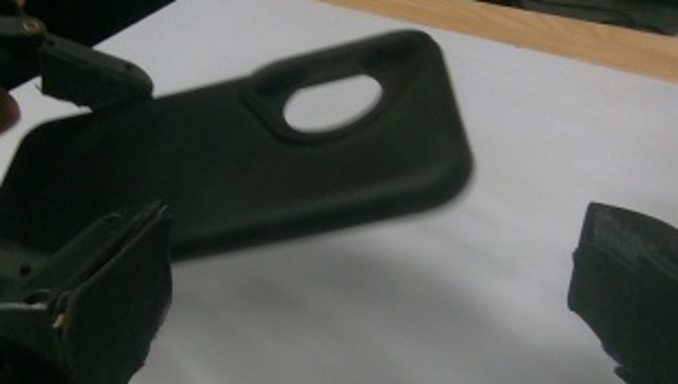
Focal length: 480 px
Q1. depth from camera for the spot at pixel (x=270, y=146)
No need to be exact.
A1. about 157 mm

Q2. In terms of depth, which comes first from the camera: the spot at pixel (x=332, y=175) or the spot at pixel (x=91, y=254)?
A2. the spot at pixel (x=91, y=254)

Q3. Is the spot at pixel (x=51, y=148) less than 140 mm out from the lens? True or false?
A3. false

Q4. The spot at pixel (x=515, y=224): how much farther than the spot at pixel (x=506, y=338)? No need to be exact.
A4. about 46 mm

